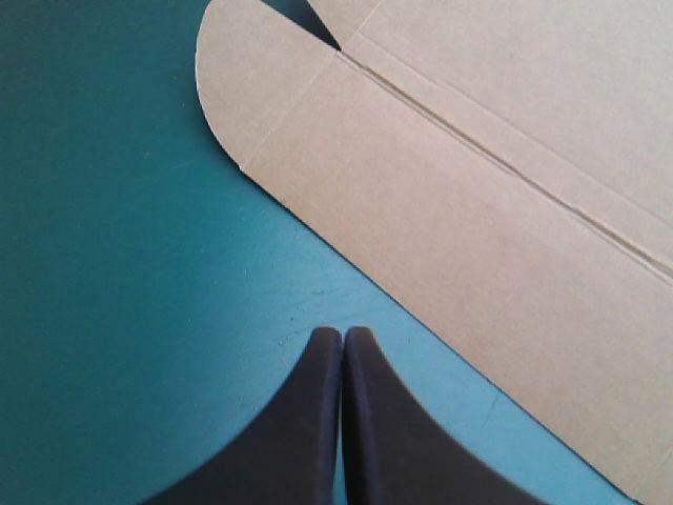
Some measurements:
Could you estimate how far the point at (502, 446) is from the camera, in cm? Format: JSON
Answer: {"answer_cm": 26.6}
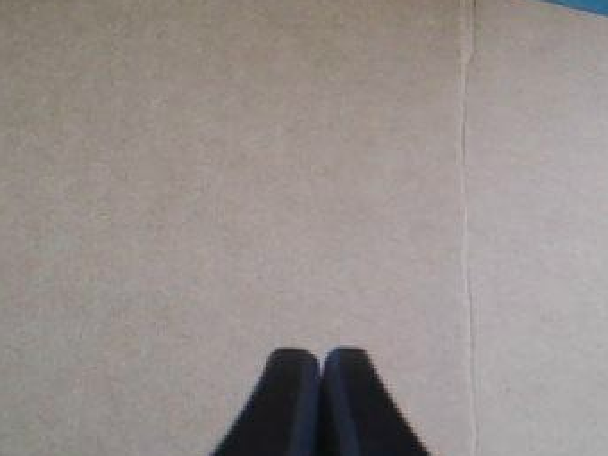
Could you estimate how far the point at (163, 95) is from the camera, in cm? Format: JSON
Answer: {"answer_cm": 27.5}
